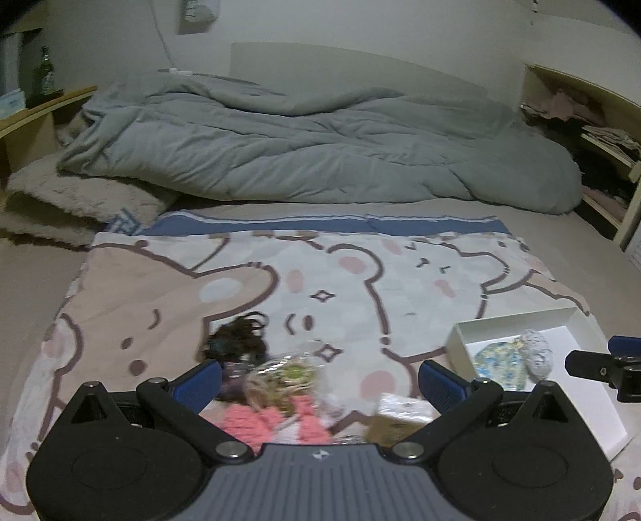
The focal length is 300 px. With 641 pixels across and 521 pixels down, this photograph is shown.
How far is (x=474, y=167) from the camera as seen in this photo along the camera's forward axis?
0.782m

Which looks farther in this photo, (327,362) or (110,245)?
(110,245)

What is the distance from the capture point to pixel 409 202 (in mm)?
753

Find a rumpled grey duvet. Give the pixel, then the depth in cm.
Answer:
(304, 148), 69.6 cm

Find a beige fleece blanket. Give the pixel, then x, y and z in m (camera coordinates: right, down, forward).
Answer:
(80, 200), at (-0.495, -0.191, 0.449)

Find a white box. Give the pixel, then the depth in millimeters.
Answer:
(516,319), 394 millimeters

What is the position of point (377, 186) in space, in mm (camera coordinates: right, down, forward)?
(146, -274, 724)

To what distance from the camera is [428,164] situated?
2.463ft

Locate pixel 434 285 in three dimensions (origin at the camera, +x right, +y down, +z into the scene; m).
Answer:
(0.198, -0.013, 0.496)

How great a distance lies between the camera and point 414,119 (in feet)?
2.927

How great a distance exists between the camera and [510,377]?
0.323 metres

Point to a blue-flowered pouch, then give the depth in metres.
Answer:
[498,361], 0.343 metres

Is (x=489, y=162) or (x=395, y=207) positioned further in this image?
(x=489, y=162)

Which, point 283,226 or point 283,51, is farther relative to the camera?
point 283,51

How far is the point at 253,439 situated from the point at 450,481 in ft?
0.760

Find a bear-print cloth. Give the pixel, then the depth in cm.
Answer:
[320, 273], 48.2 cm

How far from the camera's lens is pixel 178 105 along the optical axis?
24.87 inches

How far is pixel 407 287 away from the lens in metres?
0.484

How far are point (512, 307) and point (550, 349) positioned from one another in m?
0.140

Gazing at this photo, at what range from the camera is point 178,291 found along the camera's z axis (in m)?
0.428

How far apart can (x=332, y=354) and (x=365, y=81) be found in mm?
1109

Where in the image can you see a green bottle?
[43,76]

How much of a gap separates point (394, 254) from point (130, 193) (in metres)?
0.567
